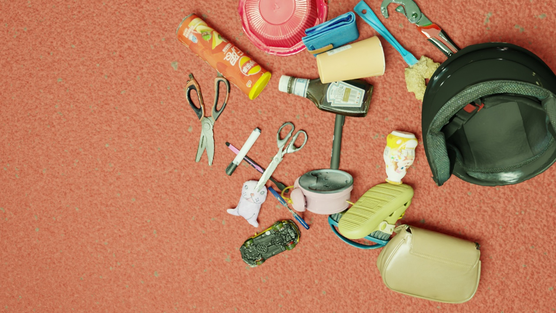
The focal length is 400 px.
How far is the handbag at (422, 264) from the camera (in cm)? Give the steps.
Opposite edges: (379, 254), (480, 279)
Real size parallel to the image plane ≈ 22.0 cm
Size in the image = √((480 − 379)² + (279 − 254)²) = 104 px
Distance = focal length × real size / size in the image = 400 × 22.0 / 104 = 84.6 cm
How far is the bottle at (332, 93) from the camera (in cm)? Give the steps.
Opposite edges: (278, 89), (372, 94)
Real size parallel to the image plane ≈ 19.8 cm
Size in the image = √((372 − 278)² + (94 − 89)²) = 94 px
Distance = focal length × real size / size in the image = 400 × 19.8 / 94 = 84.3 cm
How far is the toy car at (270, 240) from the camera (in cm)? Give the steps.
Opposite edges: (241, 256), (298, 228)
Real size parallel to the image plane ≈ 15.3 cm
Size in the image = √((298 − 241)² + (256 − 228)²) = 64 px
Distance = focal length × real size / size in the image = 400 × 15.3 / 64 = 95.6 cm
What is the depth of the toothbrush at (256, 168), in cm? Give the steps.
Opposite edges: (225, 142), (283, 188)
Real size parallel to the image plane ≈ 17.4 cm
Size in the image = √((283 − 225)² + (188 − 142)²) = 74 px
Distance = focal length × real size / size in the image = 400 × 17.4 / 74 = 94.1 cm
